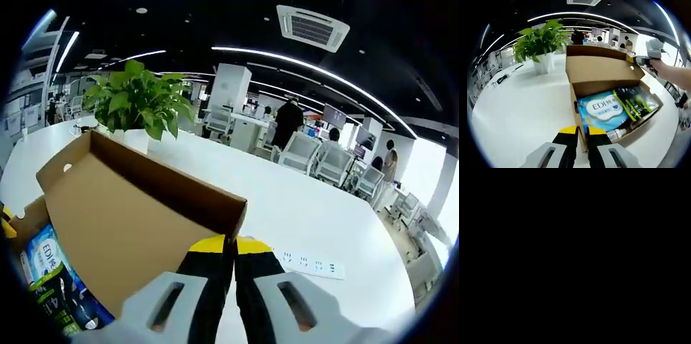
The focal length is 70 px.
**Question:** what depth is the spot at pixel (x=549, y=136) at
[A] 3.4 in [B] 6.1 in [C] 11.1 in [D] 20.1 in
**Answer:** [B]

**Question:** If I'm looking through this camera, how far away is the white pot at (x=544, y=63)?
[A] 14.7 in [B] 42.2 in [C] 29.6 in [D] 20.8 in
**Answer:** [A]

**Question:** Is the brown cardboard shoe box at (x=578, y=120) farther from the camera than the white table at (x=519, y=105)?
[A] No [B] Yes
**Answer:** [A]

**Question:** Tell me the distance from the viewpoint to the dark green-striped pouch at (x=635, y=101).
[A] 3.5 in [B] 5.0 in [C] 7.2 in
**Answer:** [C]

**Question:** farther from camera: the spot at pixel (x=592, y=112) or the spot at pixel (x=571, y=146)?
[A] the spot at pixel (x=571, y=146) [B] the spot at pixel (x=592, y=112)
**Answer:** [B]

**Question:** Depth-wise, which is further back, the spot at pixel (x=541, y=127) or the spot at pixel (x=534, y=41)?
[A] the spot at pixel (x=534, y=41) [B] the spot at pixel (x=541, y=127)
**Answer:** [A]

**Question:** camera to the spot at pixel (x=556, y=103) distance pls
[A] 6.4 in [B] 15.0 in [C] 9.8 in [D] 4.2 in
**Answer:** [C]

